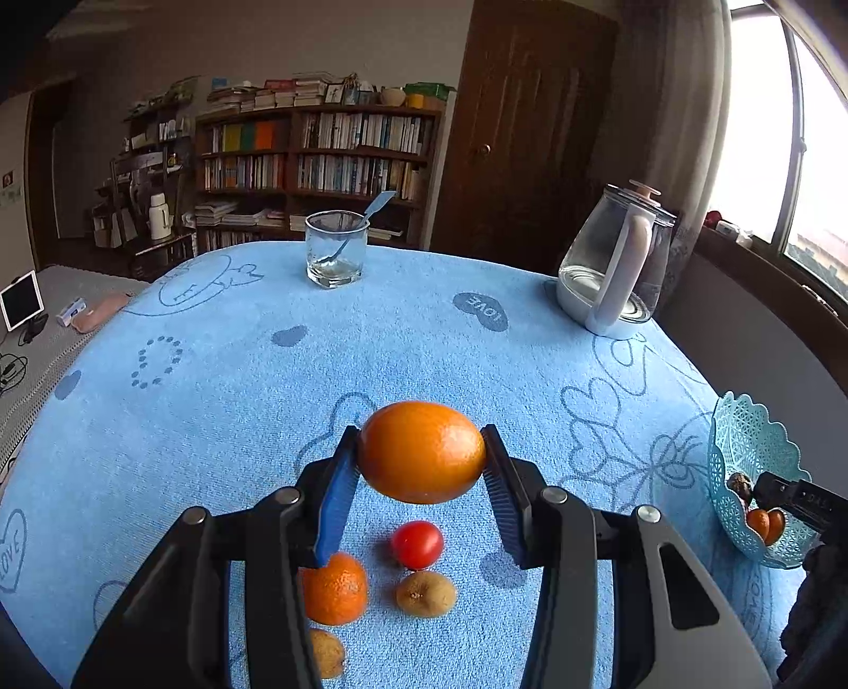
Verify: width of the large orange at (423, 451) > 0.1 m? no
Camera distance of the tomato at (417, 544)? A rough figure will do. ~0.14 m
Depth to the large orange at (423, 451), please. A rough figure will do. ~0.10 m
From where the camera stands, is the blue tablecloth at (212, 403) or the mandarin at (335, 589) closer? the mandarin
